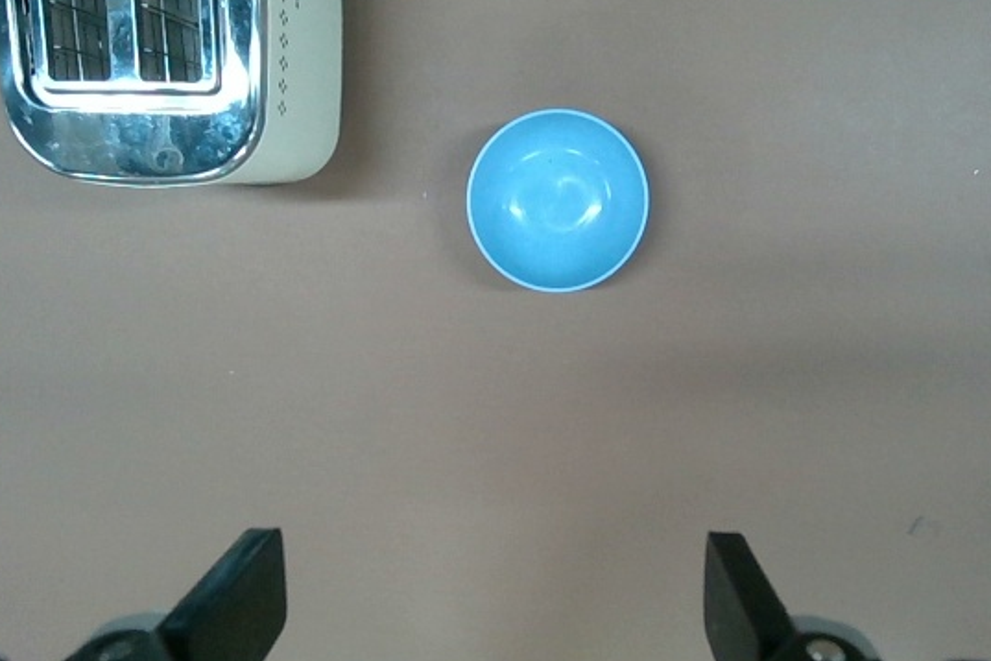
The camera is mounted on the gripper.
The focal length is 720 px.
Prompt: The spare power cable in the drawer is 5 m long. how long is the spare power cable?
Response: 5 m

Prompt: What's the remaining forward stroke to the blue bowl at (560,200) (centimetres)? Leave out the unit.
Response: 41.6

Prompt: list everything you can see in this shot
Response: A toaster, a blue bowl and two dark gripper fingers over a plain brownish-grey surface.

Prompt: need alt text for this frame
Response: Top-down view from a gripper camera of a blue bowl and part of a toaster on a plain surface.

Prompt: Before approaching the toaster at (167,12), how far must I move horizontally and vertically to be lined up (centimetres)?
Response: left 21.1 / up 21.3

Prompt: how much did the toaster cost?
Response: Can't tell from the photo.

